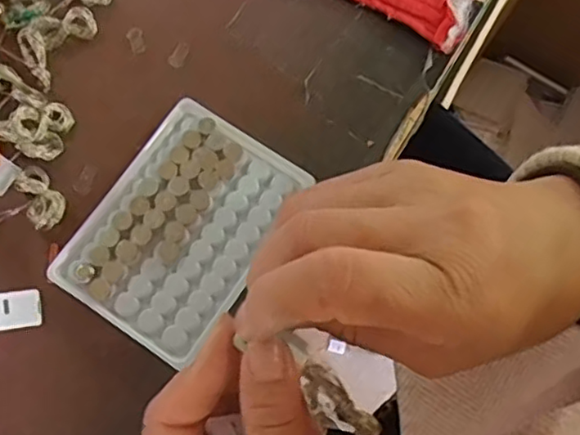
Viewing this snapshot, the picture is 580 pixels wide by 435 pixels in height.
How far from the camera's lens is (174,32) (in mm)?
387

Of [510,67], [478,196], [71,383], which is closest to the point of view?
[478,196]

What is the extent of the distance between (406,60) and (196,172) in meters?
0.15

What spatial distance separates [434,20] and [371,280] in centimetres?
26.6

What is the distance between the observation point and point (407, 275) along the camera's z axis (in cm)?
17.8

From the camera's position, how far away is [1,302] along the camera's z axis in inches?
12.77

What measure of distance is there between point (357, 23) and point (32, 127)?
20.7 centimetres

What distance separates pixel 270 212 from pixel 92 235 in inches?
3.96

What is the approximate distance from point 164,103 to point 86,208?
7.9 cm

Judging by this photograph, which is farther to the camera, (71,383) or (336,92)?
(336,92)

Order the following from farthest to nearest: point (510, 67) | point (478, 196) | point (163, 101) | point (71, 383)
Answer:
point (510, 67) → point (163, 101) → point (71, 383) → point (478, 196)

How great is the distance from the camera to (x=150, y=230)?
1.117 ft

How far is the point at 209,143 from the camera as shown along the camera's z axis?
0.36 meters

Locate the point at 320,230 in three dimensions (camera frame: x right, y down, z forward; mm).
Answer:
(9, 4, 192)

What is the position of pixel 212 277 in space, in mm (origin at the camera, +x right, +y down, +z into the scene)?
(-43, 33, 342)

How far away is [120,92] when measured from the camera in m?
0.37

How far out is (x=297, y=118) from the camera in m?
0.38

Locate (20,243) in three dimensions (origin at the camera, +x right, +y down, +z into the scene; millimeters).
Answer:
(-150, 14, 342)

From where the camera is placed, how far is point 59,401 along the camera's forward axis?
1.063 feet

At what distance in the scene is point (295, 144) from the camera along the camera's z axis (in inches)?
14.51

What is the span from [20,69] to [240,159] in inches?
5.64

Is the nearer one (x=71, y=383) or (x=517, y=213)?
(x=517, y=213)

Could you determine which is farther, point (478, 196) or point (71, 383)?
point (71, 383)
